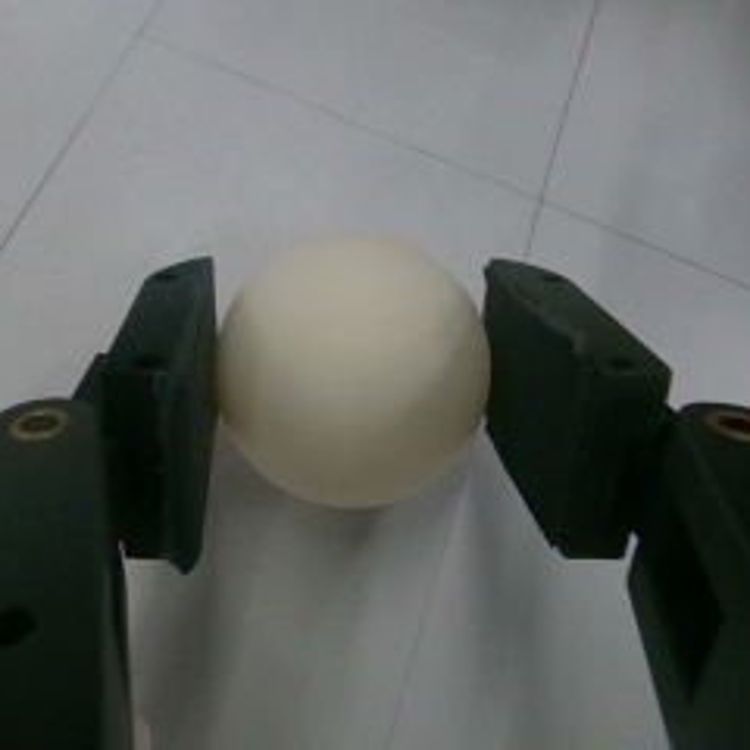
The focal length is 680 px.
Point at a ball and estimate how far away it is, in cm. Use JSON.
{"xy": [354, 370], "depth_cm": 7.7}
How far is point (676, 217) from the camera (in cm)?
14.9
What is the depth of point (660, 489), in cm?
7.1
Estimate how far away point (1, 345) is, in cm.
11.6
